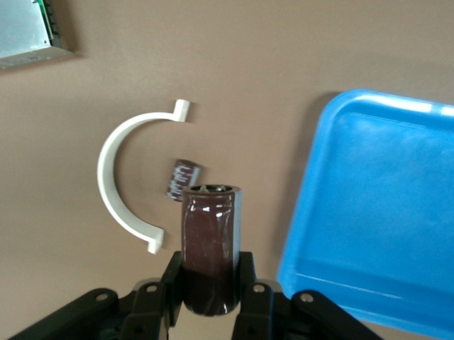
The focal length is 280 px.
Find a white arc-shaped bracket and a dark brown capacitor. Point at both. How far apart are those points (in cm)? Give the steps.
White arc-shaped bracket: pixel (106, 180), depth ~ 34.8 cm
Dark brown capacitor: pixel (209, 248), depth ~ 13.2 cm
Difference in the image plane ~ 14.8 cm
Depth difference = 34.8 - 13.2 = 21.6 cm
Distance = sqrt(difference in the image plane**2 + depth difference**2) = sqrt(14.8**2 + 21.6**2) = 26.2 cm
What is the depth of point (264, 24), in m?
0.302
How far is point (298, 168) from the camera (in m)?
0.333
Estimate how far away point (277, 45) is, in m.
0.305
